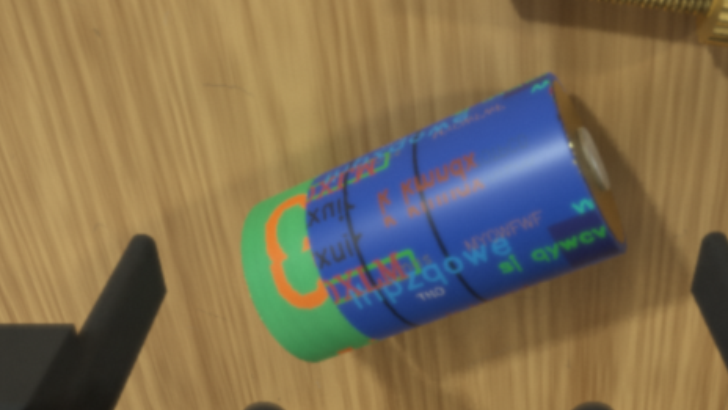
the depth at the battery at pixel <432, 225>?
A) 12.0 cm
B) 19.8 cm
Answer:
A
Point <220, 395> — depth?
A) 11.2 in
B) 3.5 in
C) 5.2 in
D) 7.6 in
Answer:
D
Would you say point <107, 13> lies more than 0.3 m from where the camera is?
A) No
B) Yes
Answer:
A
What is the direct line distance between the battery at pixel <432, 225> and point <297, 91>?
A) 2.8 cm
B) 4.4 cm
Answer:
B
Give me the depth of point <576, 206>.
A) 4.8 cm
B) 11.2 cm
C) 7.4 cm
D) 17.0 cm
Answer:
B
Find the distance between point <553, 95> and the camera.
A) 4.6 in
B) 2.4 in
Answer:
A
